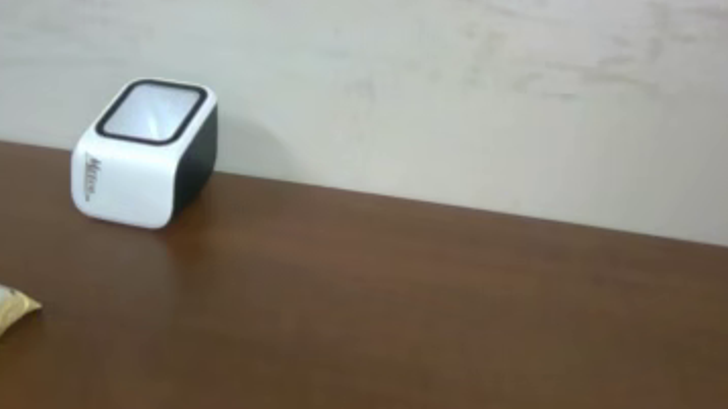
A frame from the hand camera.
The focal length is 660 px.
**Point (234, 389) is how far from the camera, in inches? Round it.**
Approximately 14 in.

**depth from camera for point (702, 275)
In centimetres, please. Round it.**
Approximately 56 cm.

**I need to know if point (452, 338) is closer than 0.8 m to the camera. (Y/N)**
Y

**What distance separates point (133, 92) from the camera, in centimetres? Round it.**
About 57 cm.

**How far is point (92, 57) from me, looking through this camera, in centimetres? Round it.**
About 63 cm.

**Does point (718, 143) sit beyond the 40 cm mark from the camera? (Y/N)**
Y

